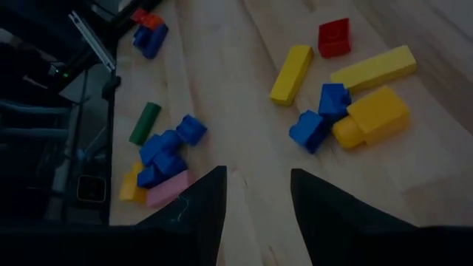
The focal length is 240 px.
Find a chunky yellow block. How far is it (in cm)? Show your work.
Location: (298, 60)
Opposite edges: (279, 103), (304, 46)
Size in pixels = √((304 - 279)² + (103 - 46)²) = 62 px
Actual size ≈ 7.6 cm
Distance = focal length · actual size / size in pixels = 240 · 7.6 / 62 = 29.4 cm
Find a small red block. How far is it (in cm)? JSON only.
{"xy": [140, 15], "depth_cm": 52.7}
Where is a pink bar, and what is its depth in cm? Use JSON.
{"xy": [165, 192], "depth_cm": 31.9}
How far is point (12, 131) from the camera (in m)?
1.328
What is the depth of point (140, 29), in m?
0.513
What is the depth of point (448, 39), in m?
0.221
